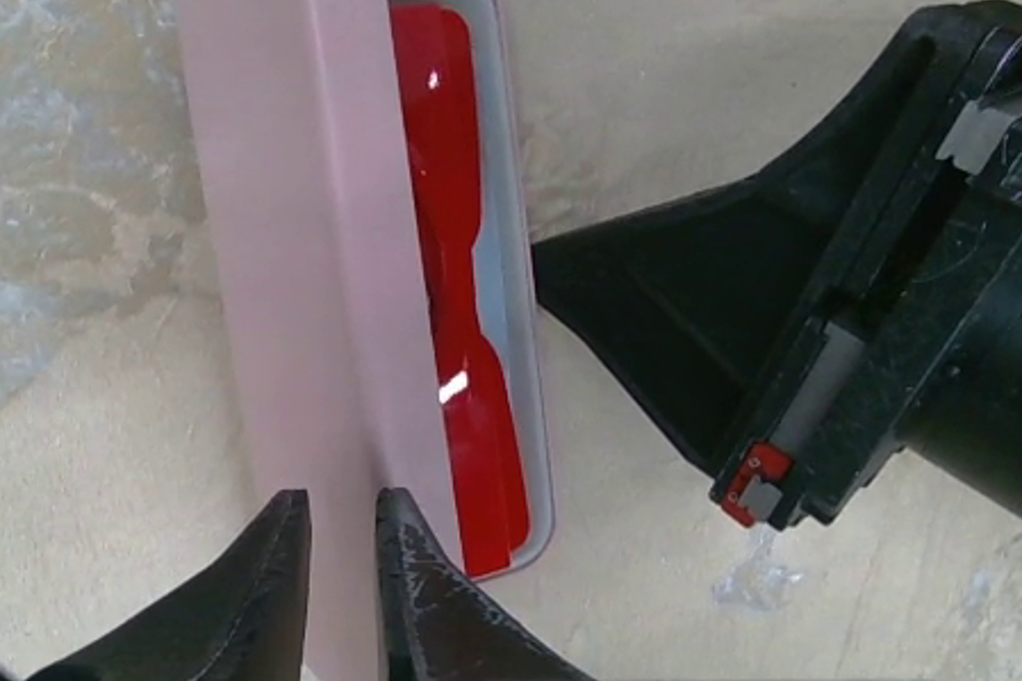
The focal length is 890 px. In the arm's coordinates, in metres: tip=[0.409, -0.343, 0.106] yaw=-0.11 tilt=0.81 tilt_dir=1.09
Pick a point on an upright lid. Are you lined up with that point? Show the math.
Upright lid: at (292, 215)
Where the gripper would land, going straight down: (294, 471)
Gap right in the image ≈ -0.004 m
Gap up in the image ≈ 0.050 m
Image right, in the arm's axes = (cos(yaw), sin(yaw)) = (cos(-0.11), sin(-0.11)) = (0.994, -0.110)
Image up, in the arm's axes = (-sin(yaw), cos(yaw)) = (0.110, 0.994)
Move = gap right × image right + gap up × image up = -0.004 × (0.994, -0.110) + 0.050 × (0.110, 0.994) = (0.002, 0.050) m
New position = tip + move = (0.409, -0.343) + (0.002, 0.050) = (0.411, -0.293) m
Distance to move = √(0.002² + 0.050²) = 0.050 m
Lined up (within 0.02 m)? 0.050 ≥ 0.02, so no
